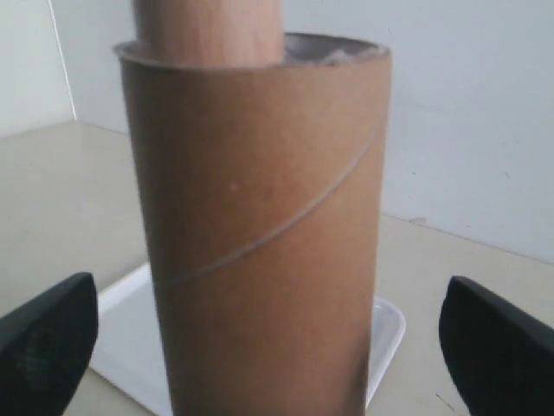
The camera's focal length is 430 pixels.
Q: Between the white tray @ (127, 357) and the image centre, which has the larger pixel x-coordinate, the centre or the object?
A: the centre
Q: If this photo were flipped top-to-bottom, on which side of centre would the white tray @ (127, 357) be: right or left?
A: left
